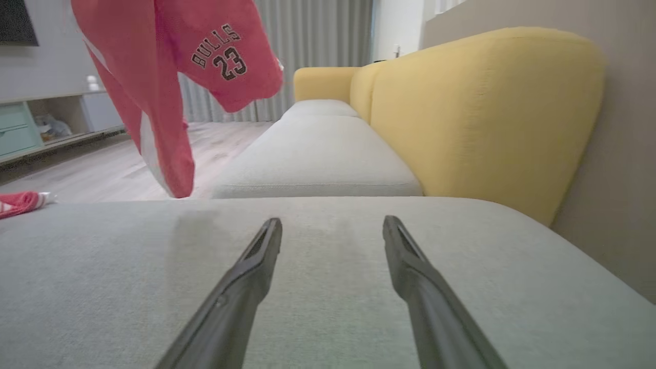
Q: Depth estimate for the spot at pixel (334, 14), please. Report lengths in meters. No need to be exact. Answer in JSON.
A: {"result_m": 3.05}
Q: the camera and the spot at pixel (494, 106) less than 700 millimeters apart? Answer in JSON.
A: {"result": true}
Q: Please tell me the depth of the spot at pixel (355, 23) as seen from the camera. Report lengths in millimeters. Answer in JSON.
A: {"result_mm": 3099}
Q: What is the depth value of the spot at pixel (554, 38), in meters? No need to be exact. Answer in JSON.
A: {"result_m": 0.47}
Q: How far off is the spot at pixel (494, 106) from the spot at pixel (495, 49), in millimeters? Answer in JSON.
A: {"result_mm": 111}
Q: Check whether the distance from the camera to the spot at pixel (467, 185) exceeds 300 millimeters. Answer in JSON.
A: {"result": true}
